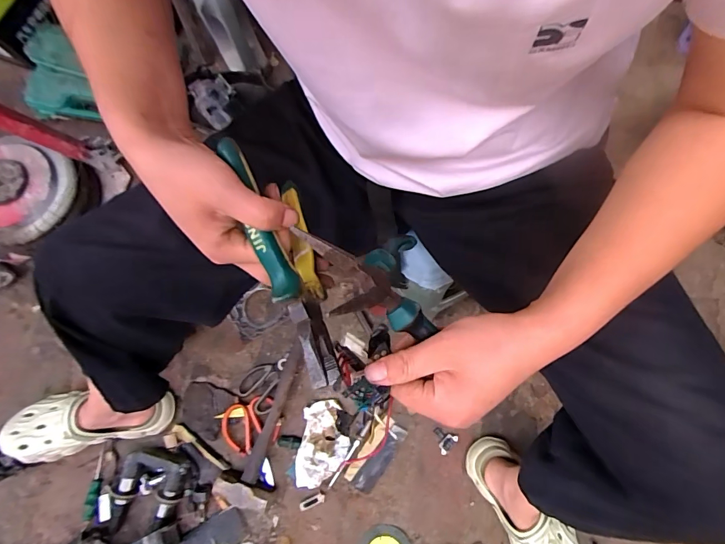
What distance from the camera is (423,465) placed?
0.756 meters

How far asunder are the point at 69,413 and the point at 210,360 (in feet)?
0.760

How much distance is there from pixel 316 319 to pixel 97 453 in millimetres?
764

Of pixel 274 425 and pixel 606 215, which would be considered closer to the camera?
pixel 606 215

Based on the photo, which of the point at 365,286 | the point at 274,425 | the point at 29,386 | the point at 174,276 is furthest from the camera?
the point at 29,386

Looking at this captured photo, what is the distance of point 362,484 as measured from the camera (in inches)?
30.06

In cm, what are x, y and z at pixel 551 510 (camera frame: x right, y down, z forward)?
(26.3, 33.0, 54.2)

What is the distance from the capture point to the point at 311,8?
0.828 feet

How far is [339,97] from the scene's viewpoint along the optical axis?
11.97 inches

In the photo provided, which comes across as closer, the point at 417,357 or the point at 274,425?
the point at 417,357

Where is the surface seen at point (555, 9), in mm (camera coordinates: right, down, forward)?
(90, -121, 181)

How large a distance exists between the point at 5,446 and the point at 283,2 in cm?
84.3

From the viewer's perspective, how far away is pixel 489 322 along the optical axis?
26.7cm

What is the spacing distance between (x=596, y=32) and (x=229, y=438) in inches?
32.69

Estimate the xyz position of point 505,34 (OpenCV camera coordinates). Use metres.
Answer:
(0.073, -0.119, 0.199)

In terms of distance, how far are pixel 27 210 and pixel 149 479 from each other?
1.873 feet

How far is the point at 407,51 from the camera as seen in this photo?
0.270m

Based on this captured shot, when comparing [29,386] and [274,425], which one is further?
[29,386]

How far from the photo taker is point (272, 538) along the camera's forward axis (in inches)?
29.92

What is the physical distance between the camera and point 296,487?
0.763m

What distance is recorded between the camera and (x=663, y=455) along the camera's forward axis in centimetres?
30.9

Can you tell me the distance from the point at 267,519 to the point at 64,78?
3.575 feet

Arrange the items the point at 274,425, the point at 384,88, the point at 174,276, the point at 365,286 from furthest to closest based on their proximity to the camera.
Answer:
the point at 274,425 > the point at 174,276 > the point at 384,88 > the point at 365,286
